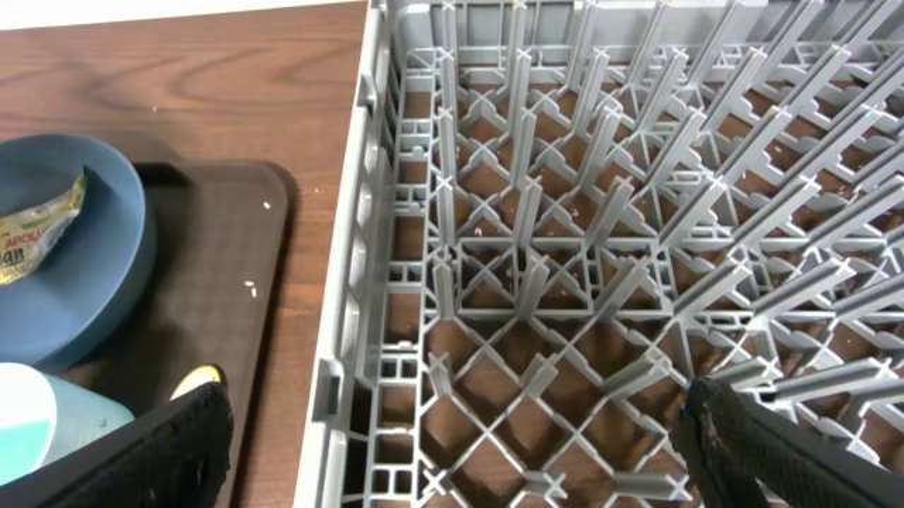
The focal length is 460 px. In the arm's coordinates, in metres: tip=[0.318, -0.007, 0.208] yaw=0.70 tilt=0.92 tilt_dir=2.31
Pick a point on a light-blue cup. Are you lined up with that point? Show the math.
Light-blue cup: pixel (58, 415)
Where the gripper would land, going straight down: (465, 469)
Gap right in the image ≈ -0.204 m
Gap up in the image ≈ 0.019 m
Image right, in the arm's axes = (cos(yaw), sin(yaw)) = (cos(0.70), sin(0.70)) = (0.765, 0.644)
Image up, in the arm's axes = (-sin(yaw), cos(yaw)) = (-0.644, 0.765)
Move = gap right × image right + gap up × image up = -0.204 × (0.765, 0.644) + 0.019 × (-0.644, 0.765) = (-0.168, -0.117) m
Target = tip + move = (0.318, -0.007) + (-0.168, -0.117) = (0.150, -0.124) m
Distance to move = √((-0.168)² + (-0.117)²) = 0.205 m
Lined up (within 0.02 m)? 0.205 ≥ 0.02, so no
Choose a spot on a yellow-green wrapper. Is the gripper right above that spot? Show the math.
Yellow-green wrapper: pixel (33, 227)
Where the gripper would land, going straight down: (465, 469)
Gap right in the image ≈ -0.331 m
Gap up in the image ≈ 0.165 m
Image right, in the arm's axes = (cos(yaw), sin(yaw)) = (cos(0.70), sin(0.70)) = (0.765, 0.644)
Image up, in the arm's axes = (-sin(yaw), cos(yaw)) = (-0.644, 0.765)
Move = gap right × image right + gap up × image up = -0.331 × (0.765, 0.644) + 0.165 × (-0.644, 0.765) = (-0.359, -0.087) m
Target = tip + move = (0.318, -0.007) + (-0.359, -0.087) = (-0.041, -0.094) m
Distance to move = √((-0.359)² + (-0.087)²) = 0.369 m
Lined up (within 0.02 m)? 0.369 ≥ 0.02, so no
